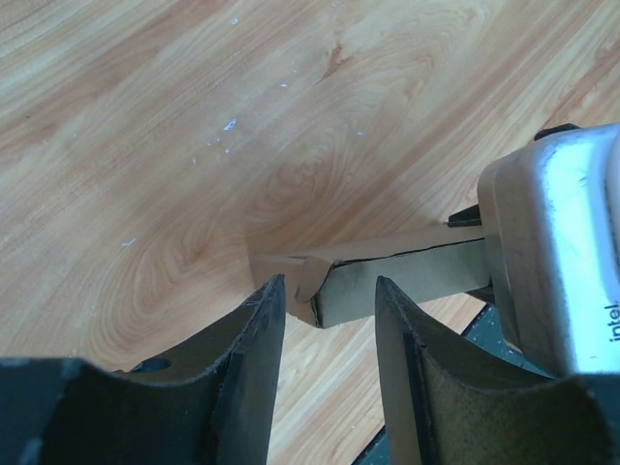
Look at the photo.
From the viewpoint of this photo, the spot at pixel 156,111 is 8.3 in away.
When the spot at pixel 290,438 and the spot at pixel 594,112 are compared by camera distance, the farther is the spot at pixel 594,112.
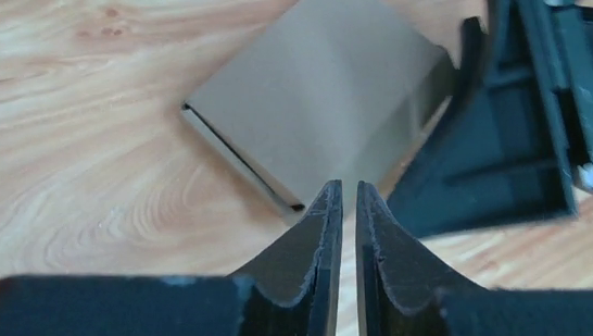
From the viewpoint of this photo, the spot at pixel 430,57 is 10.2 in away.
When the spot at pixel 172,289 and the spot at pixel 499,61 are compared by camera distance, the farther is the spot at pixel 499,61.
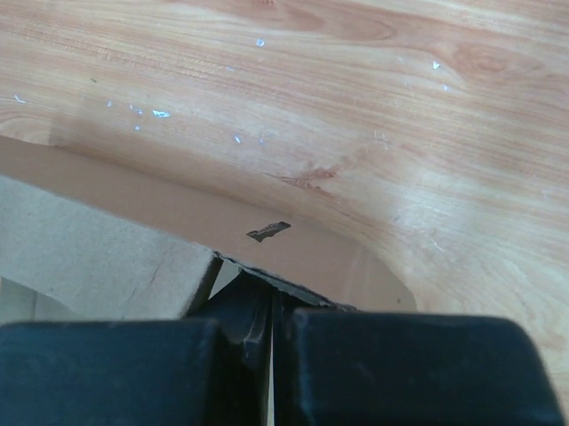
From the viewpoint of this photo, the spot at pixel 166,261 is 3.5 in away.
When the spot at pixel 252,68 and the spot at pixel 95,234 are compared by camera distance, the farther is the spot at pixel 252,68.
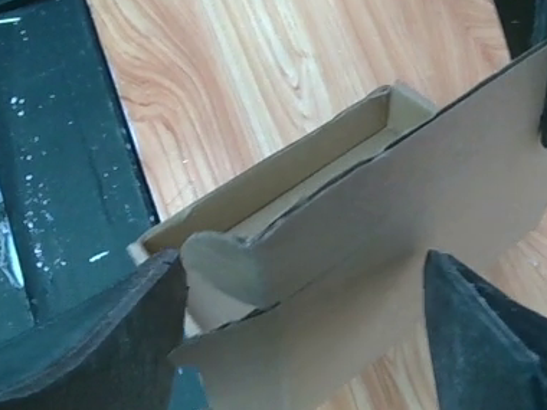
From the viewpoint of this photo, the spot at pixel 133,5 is 12.4 in away.
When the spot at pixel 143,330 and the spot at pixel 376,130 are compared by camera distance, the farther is the spot at pixel 376,130.
